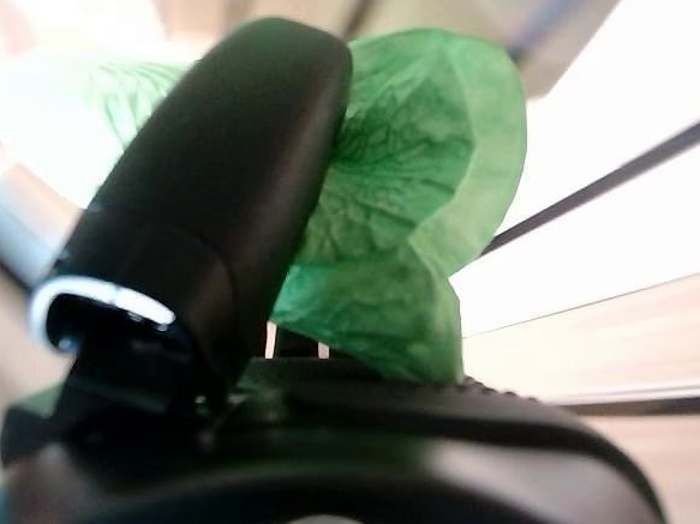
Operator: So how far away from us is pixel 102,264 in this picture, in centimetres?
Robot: Somewhere near 4.5 cm.
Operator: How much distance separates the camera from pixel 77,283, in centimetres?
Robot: About 4.4 cm.
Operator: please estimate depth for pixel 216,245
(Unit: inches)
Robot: The camera is 2.0 in from pixel 216,245.
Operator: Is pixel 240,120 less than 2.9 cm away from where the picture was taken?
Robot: No
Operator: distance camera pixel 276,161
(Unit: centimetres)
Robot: Roughly 6.0 cm.
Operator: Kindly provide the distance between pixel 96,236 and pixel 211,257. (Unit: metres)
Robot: About 0.016 m.
